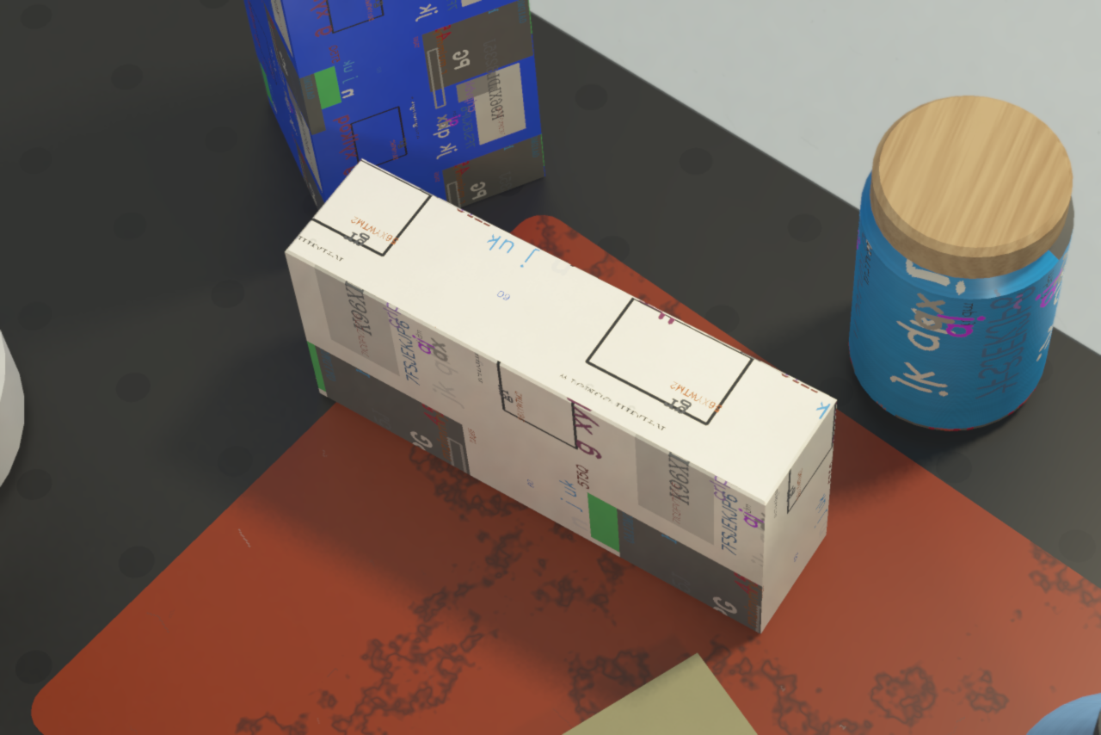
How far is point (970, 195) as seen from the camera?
0.748 meters

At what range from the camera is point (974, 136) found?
75.9 centimetres

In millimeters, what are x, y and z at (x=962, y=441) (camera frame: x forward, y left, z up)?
(822, -131, -23)

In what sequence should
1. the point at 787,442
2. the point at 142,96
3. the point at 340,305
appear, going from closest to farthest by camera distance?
the point at 787,442 < the point at 340,305 < the point at 142,96

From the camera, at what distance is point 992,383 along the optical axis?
0.796 meters

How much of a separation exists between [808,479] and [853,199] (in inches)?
38.49

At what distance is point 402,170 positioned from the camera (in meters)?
0.850

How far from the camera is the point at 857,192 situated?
171.2 cm

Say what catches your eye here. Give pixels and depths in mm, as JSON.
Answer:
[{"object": "box", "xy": [566, 392], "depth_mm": 742}]

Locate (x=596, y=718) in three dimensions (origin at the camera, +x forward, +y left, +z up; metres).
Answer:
(0.769, -0.014, -0.104)

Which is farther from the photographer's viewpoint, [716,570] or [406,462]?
[406,462]

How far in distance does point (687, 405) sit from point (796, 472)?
3.6cm

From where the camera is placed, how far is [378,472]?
827 millimetres

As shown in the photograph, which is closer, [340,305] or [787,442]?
[787,442]

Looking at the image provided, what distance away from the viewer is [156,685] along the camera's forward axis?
79.2 centimetres

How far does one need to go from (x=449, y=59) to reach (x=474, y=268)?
82mm

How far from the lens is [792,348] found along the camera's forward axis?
84.4 cm

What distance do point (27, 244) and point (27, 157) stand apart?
1.47 inches
